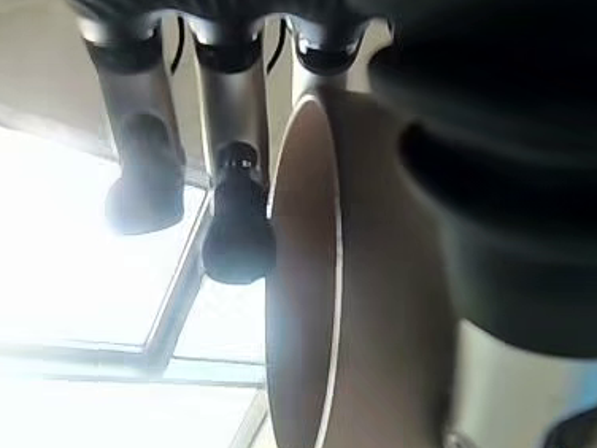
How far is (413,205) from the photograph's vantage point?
94 millimetres

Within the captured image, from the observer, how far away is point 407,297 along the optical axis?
3.64 inches

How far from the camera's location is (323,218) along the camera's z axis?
0.538 feet

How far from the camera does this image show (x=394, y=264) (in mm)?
93

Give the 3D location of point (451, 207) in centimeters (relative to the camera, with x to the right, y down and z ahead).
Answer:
(2.0, -0.2, 6.3)

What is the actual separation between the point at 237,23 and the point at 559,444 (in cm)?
9.7

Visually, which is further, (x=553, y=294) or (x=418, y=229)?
(x=418, y=229)

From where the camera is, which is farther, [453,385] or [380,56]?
[453,385]

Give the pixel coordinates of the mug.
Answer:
(342, 321)

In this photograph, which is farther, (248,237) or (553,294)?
(248,237)

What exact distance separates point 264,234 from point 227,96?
0.04 metres

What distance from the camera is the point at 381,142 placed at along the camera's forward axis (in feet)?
0.34

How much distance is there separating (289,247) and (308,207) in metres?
0.02

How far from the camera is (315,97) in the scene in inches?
4.89

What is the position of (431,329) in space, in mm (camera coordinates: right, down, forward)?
(26, 20, 93)

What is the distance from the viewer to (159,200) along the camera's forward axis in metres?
0.12

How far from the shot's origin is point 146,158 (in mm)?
125

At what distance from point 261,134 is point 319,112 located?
0.02m
